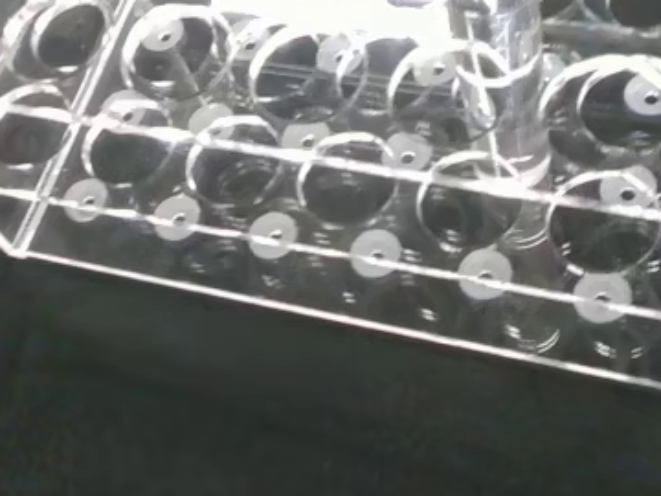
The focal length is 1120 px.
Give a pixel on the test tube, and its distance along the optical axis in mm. (494, 17), 183 mm
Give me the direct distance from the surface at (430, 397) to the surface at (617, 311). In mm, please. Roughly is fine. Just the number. 41
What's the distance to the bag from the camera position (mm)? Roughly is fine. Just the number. Not in this picture.
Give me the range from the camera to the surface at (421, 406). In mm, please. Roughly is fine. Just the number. 225
